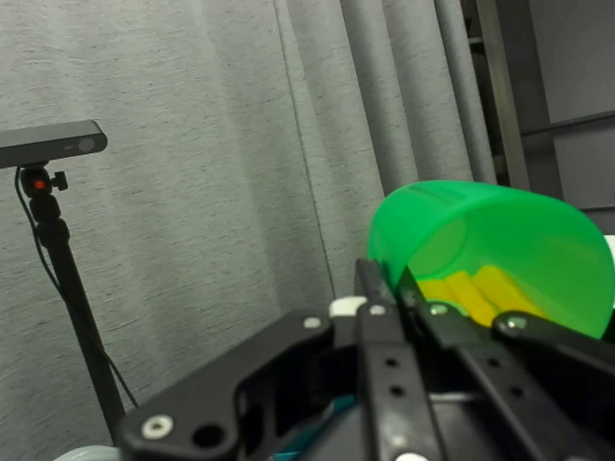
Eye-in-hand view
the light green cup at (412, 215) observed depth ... 16.9 centimetres
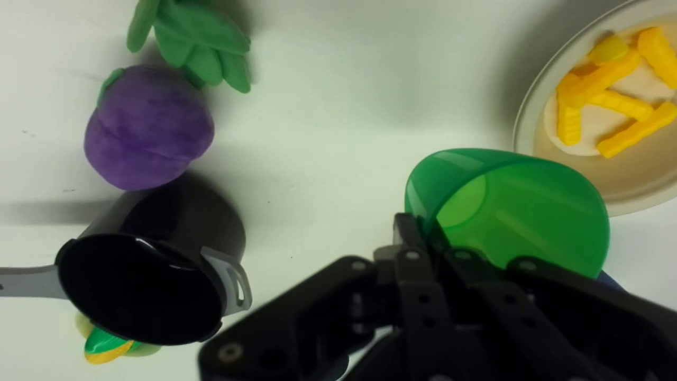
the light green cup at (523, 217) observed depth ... 19.5 centimetres
